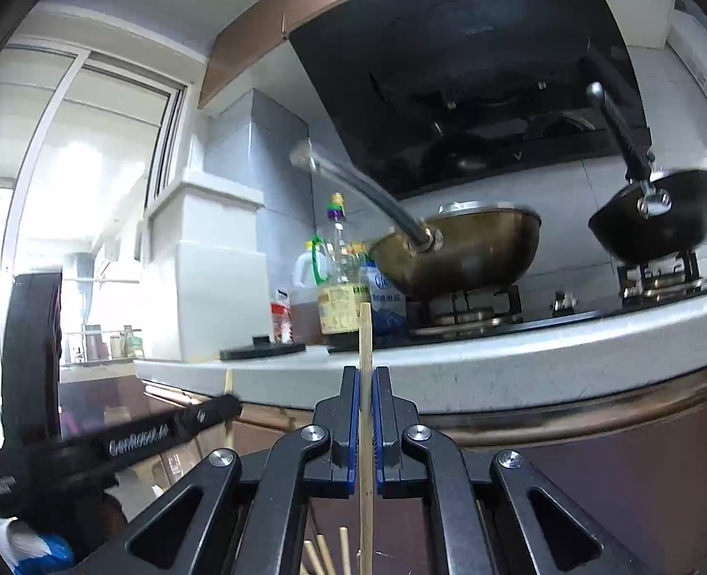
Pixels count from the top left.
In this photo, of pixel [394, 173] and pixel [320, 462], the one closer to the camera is pixel [320, 462].
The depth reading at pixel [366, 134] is 73cm.
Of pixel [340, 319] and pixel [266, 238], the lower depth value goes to pixel [340, 319].
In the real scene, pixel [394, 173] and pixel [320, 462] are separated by 81cm, point to point.
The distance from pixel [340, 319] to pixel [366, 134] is 52cm.
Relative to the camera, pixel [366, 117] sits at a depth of 70cm.
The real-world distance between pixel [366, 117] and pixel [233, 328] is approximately 62cm.
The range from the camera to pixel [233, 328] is 53cm.
